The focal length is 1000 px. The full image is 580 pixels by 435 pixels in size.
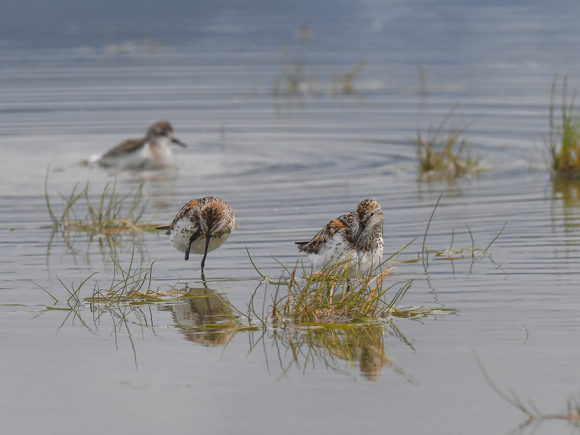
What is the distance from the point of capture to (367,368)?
248 inches

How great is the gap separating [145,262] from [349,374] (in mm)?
3741

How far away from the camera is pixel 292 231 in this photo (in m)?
10.8

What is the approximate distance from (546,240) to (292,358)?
4315mm

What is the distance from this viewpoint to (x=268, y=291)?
322 inches

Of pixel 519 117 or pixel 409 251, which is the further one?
pixel 519 117

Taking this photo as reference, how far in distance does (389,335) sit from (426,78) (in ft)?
67.7

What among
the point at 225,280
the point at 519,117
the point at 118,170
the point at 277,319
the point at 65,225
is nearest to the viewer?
the point at 277,319

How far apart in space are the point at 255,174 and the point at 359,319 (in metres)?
8.27

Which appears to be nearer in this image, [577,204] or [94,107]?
[577,204]

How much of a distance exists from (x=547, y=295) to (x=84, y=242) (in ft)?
16.1

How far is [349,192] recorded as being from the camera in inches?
523

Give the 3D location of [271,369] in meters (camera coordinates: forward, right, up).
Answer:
(6.32, -0.12, -0.97)

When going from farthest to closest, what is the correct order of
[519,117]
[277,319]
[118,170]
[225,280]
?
[519,117] > [118,170] > [225,280] > [277,319]

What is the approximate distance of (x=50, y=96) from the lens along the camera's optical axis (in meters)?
25.5

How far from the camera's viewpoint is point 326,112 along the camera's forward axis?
2183 cm

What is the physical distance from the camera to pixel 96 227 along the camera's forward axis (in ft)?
35.6

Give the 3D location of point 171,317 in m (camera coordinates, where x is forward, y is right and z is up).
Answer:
(7.55, -0.90, -0.75)

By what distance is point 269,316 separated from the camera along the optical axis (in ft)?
24.0

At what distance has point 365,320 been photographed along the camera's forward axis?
23.4ft

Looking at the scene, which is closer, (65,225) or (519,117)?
(65,225)

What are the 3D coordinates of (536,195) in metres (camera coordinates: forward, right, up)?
(12.48, 3.09, 0.28)

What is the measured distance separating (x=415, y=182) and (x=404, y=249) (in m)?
4.27
